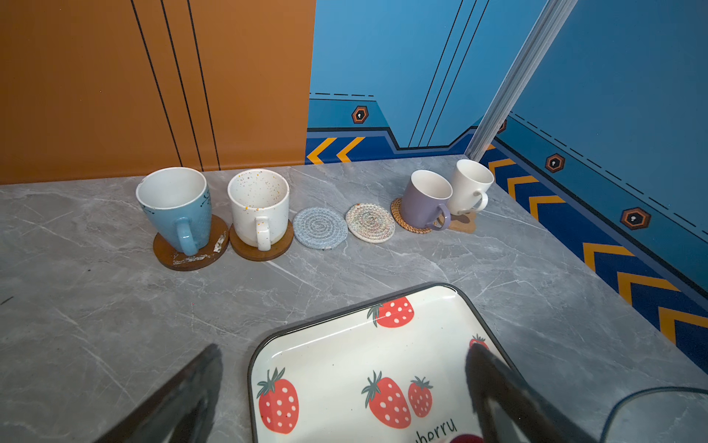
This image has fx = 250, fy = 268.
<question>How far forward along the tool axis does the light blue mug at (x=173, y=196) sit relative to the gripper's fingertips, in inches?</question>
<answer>11.4 in or so.</answer>
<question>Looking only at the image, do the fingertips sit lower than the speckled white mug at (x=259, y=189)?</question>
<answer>Yes.</answer>
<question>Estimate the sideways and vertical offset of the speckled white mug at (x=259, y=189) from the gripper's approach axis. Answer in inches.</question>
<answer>To line the gripper up with the speckled white mug at (x=259, y=189) in its own frame, it should move 5.6 in to the left and 2.6 in down.</answer>
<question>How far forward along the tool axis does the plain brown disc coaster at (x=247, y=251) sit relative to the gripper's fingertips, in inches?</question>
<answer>11.3 in or so.</answer>
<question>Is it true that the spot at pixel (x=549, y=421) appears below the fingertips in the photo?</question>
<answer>Yes.</answer>
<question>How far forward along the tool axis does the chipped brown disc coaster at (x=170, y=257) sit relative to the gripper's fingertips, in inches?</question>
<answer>10.1 in or so.</answer>
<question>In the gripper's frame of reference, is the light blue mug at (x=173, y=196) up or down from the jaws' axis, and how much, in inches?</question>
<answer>The up/down move of the end effector in its own frame that lines it up with the light blue mug at (x=173, y=196) is 2.1 in down.</answer>
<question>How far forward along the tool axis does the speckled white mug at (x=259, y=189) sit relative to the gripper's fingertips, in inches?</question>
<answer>13.5 in or so.</answer>
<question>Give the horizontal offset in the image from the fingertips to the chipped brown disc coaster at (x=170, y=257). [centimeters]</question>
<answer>Roughly 26.4 cm to the left.</answer>
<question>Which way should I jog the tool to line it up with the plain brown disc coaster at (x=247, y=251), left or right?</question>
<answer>left</answer>
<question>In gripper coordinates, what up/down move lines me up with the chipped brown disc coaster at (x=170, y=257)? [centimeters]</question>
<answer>The gripper should go 13.5 cm down.</answer>
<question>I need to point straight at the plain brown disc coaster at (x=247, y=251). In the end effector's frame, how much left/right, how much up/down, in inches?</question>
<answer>It's 6.3 in to the left and 5.7 in down in the gripper's frame.</answer>
